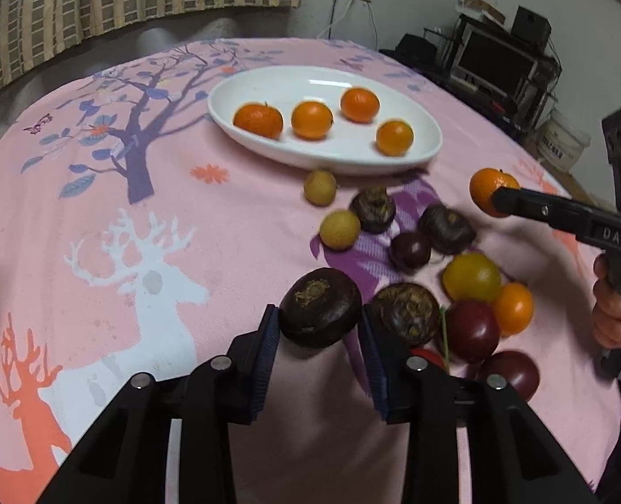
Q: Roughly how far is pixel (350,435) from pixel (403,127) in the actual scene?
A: I get 245 mm.
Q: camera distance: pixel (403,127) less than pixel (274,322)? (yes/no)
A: No
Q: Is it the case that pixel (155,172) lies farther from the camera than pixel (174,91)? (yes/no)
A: No
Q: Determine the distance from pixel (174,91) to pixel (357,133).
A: About 265 mm.
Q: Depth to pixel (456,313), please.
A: Depth: 129 mm.
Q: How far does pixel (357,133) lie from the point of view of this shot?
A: I'd say 269 mm.
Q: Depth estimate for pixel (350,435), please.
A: Depth: 110 mm.
